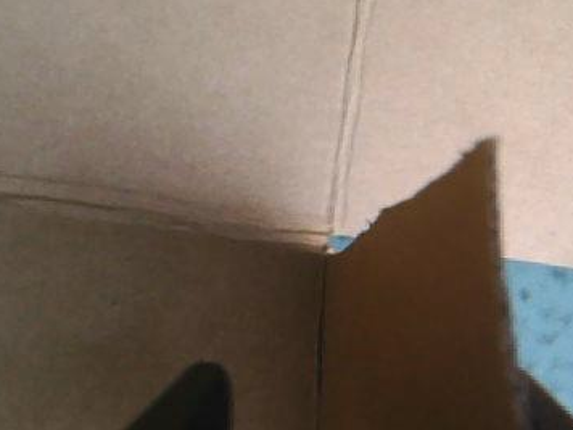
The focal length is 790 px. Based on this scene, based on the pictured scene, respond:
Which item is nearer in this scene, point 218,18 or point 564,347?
point 218,18

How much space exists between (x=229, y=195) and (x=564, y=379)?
3.91 inches

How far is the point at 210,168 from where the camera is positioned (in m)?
0.160

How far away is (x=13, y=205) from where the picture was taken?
0.485 feet

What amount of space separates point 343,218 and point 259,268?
22 mm

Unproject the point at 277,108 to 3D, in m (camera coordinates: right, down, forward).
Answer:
(-0.002, -0.022, 0.165)

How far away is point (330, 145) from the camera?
17.0 centimetres

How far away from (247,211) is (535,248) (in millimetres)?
74

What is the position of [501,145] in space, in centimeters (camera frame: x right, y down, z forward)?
(5.1, -1.7, 18.6)

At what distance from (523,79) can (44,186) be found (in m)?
0.110

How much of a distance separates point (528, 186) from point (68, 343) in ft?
0.360

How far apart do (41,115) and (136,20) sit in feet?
0.082

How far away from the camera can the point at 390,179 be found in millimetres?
175

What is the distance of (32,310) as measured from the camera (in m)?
0.150

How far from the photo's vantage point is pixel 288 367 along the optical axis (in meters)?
0.169

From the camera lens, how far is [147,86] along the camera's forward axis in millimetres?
155

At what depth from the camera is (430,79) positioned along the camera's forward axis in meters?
0.178

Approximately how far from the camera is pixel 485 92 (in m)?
0.183

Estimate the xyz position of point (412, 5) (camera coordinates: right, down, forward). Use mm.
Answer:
(28, -46, 175)

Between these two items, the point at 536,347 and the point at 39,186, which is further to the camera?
the point at 536,347

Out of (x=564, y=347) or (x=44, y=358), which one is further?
(x=564, y=347)
